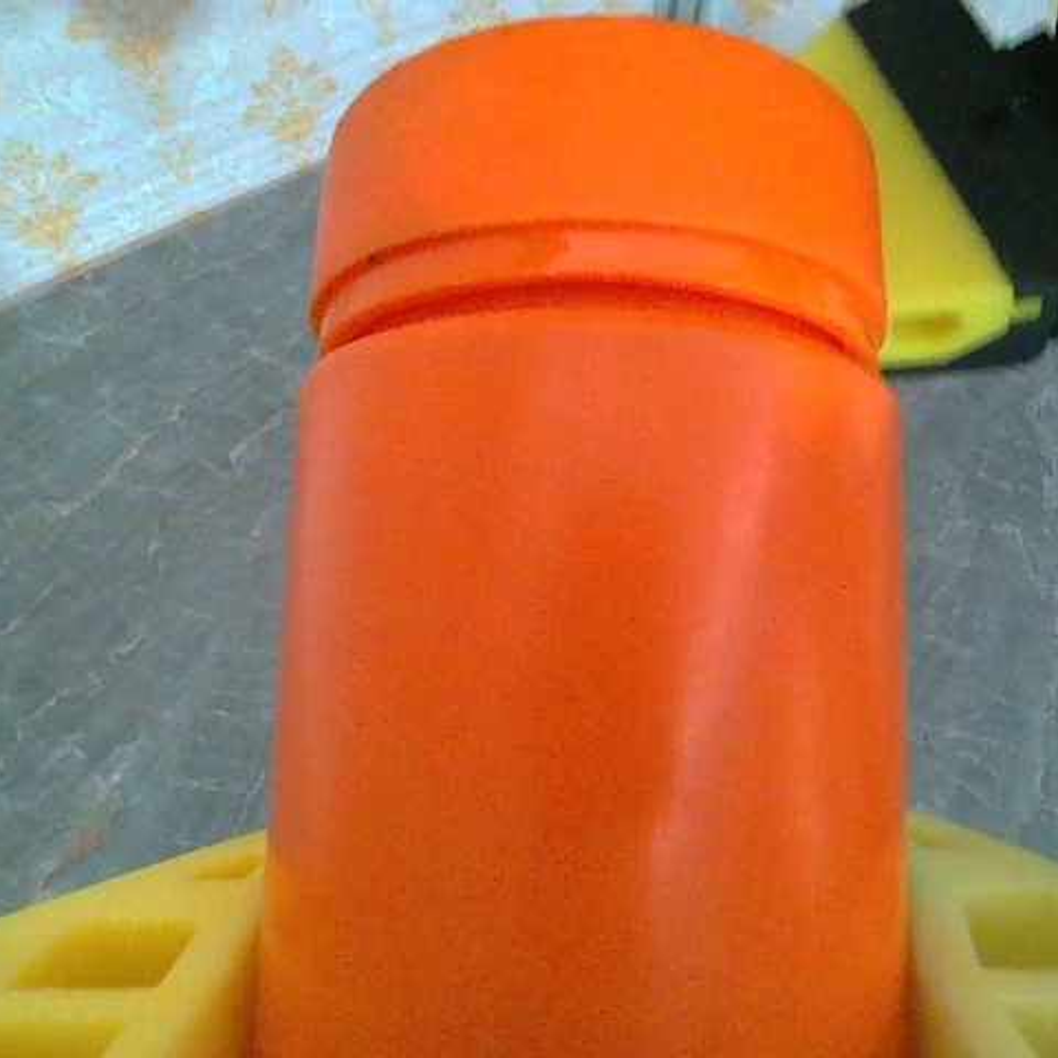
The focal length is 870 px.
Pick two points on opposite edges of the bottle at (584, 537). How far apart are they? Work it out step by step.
Physical size ≈ 4.5 cm
Opposite edges: (289, 537), (900, 537)
Apparent size = 900 − 289 = 611 px
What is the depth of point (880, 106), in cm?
13.0
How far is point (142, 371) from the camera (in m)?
0.387
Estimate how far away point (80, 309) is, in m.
0.409
